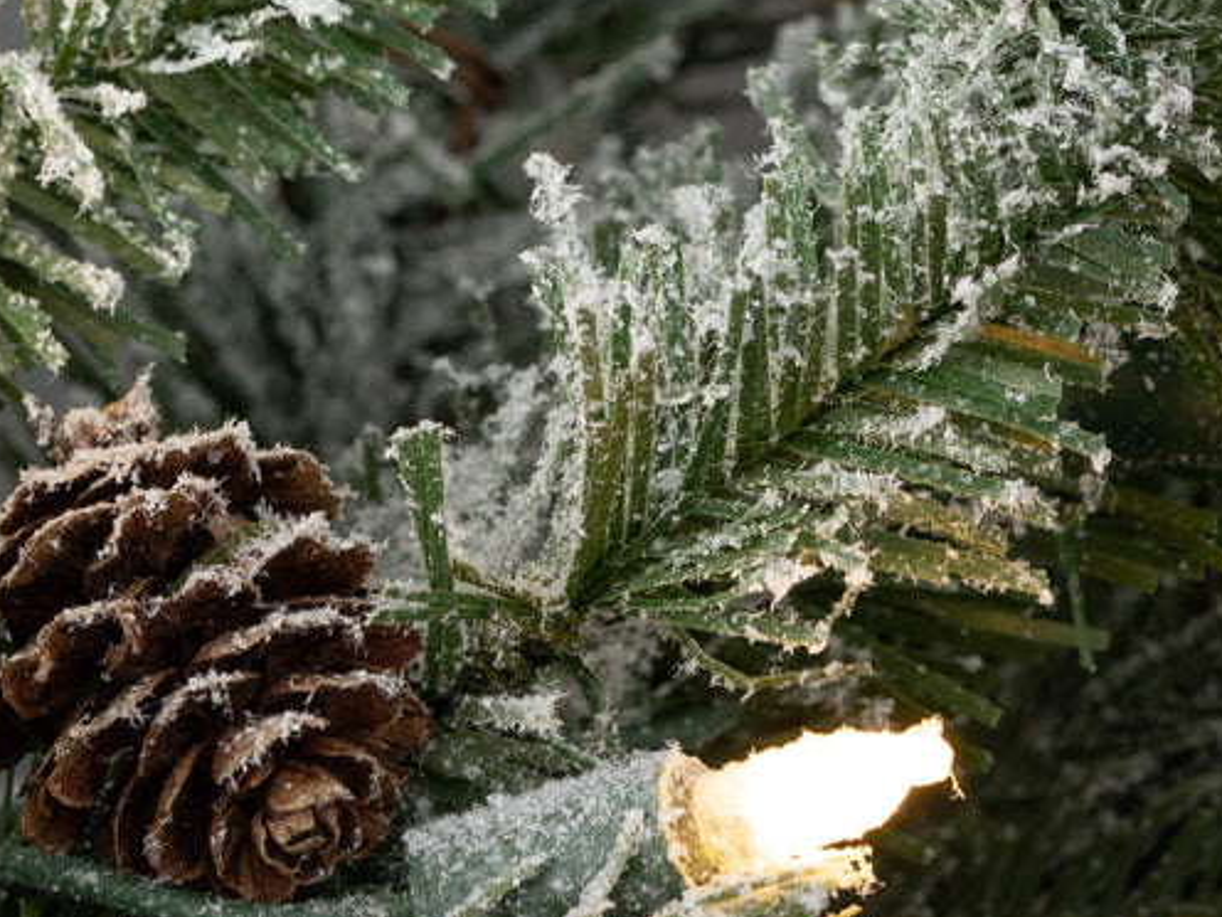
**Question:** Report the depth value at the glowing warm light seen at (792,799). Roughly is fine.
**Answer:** Its depth is about 17 cm.

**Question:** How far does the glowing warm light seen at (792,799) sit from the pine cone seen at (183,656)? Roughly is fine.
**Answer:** About 3 cm, straight-line.

